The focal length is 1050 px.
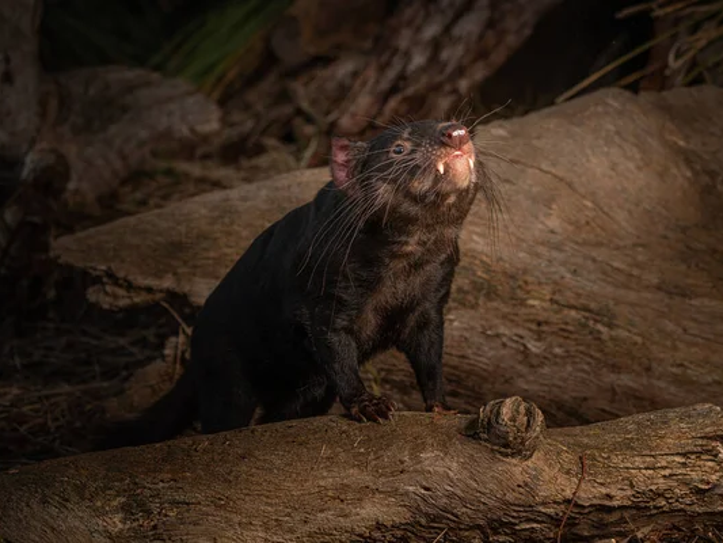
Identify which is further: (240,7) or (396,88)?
(240,7)

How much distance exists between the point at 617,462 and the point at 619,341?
1.02m

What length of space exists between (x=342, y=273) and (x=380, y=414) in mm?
420

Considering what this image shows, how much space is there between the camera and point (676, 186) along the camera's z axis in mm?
4010

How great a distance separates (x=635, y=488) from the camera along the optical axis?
2.48 meters

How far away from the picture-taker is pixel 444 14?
4924mm

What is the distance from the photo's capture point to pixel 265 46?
19.0ft

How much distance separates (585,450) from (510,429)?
0.86 feet

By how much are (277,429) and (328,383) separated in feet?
1.85

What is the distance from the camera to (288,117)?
18.5 ft

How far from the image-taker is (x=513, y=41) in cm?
495

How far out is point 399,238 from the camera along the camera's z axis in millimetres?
2794

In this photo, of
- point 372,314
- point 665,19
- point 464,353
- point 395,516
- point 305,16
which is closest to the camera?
point 395,516

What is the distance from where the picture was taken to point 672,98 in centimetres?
438

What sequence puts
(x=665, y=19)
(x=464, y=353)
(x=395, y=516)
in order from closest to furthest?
(x=395, y=516) < (x=464, y=353) < (x=665, y=19)

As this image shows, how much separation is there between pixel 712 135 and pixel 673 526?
2.13 meters

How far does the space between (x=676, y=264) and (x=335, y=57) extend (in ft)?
8.48

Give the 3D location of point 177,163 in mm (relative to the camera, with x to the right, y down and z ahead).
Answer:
(-952, -557, 5429)

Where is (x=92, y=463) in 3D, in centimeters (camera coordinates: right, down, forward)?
(-63, 45, 247)

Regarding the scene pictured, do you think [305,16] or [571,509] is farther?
[305,16]

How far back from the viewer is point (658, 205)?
3941 millimetres

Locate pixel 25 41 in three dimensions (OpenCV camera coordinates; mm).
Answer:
(-1484, -1015, 4652)

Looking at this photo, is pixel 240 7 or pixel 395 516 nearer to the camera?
pixel 395 516
